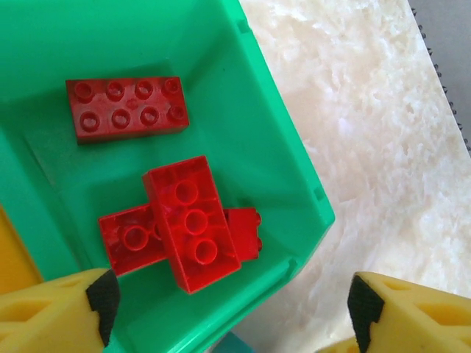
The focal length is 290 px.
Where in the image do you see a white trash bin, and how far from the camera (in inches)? No white trash bin visible.
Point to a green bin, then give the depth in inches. (294,169), 5.7 in
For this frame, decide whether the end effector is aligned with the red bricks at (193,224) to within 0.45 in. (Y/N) N.
